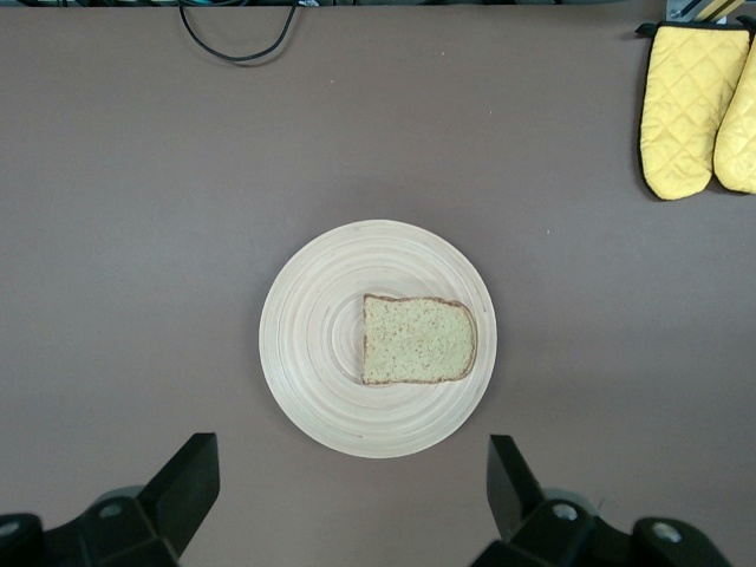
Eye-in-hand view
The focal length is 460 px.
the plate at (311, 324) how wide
30.2 cm

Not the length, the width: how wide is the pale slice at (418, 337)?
14.0 cm

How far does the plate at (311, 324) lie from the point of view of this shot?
59.9 cm

